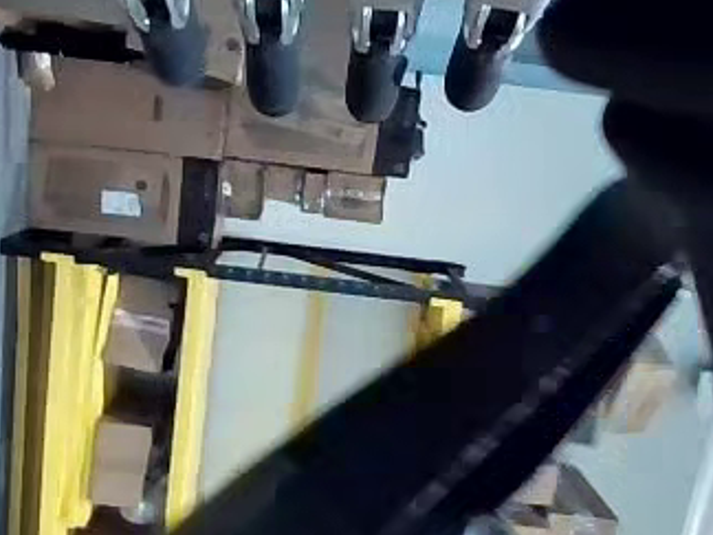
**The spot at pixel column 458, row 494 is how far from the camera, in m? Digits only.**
0.121

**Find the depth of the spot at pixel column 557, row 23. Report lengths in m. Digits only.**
0.066

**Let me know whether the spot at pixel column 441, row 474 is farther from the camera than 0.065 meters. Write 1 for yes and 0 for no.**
1

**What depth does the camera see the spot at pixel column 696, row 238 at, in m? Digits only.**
0.065

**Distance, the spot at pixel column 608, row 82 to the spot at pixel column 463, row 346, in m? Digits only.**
0.077

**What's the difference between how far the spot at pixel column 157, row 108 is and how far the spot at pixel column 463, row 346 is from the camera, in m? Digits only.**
1.456

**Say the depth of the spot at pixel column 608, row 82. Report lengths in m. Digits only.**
0.064

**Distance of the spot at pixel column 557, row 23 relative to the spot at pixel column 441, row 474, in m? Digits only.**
0.079

